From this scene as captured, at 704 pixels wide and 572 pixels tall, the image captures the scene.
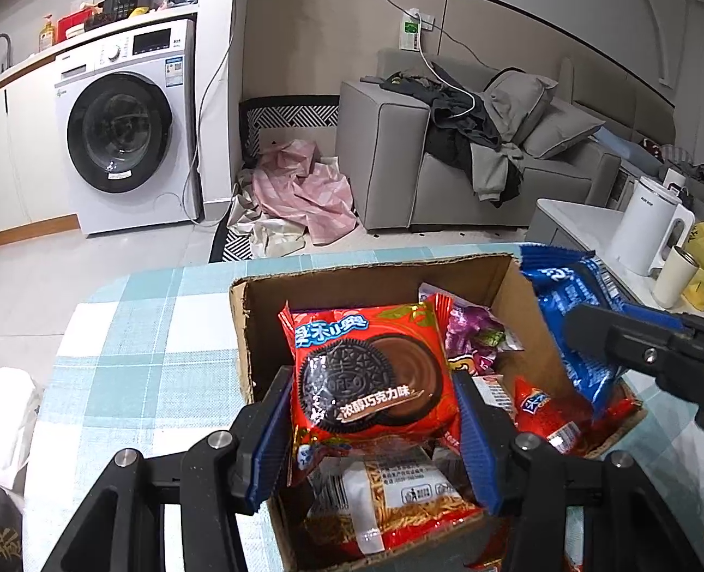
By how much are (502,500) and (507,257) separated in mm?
259

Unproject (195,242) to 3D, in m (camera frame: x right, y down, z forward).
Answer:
(-0.800, -0.222, 1.575)

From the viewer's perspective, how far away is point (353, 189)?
176.0 centimetres

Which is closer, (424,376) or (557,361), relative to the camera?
(424,376)

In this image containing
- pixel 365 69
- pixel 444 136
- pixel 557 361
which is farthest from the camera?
pixel 365 69

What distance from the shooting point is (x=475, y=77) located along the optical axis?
5.994 ft

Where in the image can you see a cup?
(675, 277)

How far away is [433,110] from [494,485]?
5.080 feet

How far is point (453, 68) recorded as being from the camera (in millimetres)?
1779

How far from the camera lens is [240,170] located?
1.94 meters

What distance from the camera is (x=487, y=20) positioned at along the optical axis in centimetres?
165.3

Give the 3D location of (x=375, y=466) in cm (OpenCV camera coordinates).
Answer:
(1.1, 8.9, 14.9)

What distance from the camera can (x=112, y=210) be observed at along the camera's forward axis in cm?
148.5

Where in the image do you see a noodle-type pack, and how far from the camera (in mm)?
(395, 503), 140 mm

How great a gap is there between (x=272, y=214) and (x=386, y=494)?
1670mm

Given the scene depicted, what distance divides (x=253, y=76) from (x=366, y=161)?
3.313ft

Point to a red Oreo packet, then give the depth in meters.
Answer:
[370,372], 0.118 meters

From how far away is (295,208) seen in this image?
5.581ft

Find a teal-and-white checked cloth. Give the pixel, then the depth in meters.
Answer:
(127, 361), 0.310 meters

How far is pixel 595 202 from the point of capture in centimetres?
175.2
